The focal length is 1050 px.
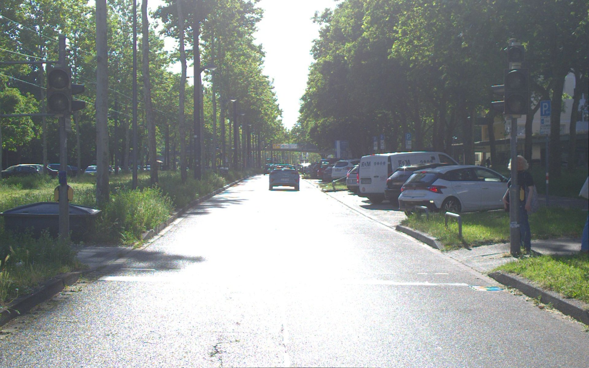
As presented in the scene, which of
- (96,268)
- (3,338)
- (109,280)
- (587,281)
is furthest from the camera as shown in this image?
(96,268)

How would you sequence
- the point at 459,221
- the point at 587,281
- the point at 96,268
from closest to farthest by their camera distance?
the point at 587,281 < the point at 96,268 < the point at 459,221

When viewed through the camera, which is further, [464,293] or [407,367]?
[464,293]

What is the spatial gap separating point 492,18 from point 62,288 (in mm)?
31725

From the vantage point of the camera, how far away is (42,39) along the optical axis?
221ft

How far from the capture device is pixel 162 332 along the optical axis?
946cm

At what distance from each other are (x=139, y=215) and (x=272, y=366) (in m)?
13.1

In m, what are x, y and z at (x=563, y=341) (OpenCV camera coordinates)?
(2.38, 1.40, 9.23)

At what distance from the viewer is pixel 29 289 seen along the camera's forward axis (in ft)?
35.9

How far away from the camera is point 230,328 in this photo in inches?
390

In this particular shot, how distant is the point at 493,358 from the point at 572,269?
533 cm

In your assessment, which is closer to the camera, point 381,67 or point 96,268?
point 96,268

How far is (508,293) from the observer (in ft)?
42.0

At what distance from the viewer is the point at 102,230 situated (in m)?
19.4

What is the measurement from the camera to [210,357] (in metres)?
8.39

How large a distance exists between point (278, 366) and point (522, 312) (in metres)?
4.07

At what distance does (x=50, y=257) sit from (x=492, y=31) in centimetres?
2511

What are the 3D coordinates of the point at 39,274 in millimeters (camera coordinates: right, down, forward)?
(-2936, 1083, 12171)

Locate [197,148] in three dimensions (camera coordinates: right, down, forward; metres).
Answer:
(-4.19, -1.40, 46.08)

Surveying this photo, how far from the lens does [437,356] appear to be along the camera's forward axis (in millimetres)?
8409

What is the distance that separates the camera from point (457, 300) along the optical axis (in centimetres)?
1212

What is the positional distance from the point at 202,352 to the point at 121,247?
10.2 metres

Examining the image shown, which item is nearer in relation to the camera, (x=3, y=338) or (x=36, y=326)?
(x=3, y=338)
